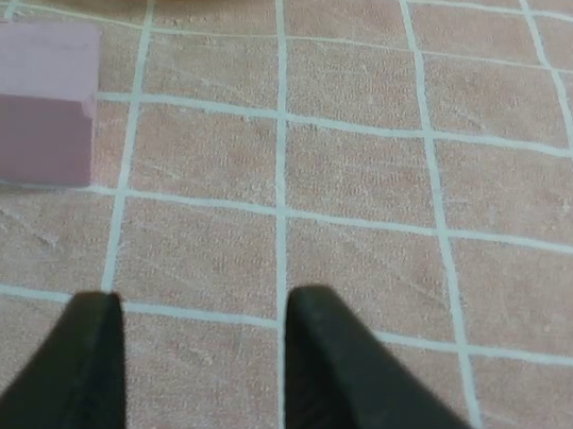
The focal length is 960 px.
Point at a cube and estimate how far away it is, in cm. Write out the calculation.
Position in the image: (37, 69)
Edge pixels: (30, 183), (39, 21)
Apparent size = sqrt((39 - 30)**2 + (183 - 21)**2) = 162 px
True size ~ 4.8 cm
Depth = focal length * true size / apparent size = 960 * 4.8 / 162 = 28.4 cm
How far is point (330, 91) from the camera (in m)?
0.325
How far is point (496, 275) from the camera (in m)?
0.273
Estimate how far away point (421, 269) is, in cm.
27.2
